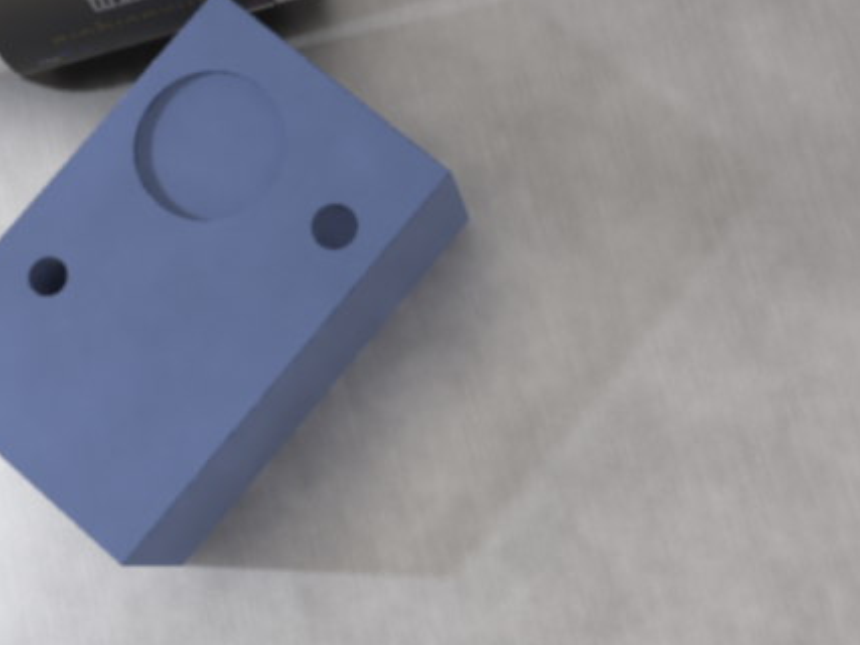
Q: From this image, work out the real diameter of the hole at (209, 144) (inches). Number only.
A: 2
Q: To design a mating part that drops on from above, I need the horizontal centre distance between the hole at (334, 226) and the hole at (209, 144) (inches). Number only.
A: 2
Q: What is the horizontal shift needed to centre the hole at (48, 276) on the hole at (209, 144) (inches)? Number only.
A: 2
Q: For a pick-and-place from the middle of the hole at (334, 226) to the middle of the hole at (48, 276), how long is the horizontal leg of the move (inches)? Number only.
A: 3
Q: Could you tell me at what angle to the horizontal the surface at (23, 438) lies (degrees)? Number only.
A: 0
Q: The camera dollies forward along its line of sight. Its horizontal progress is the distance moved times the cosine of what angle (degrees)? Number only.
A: 79
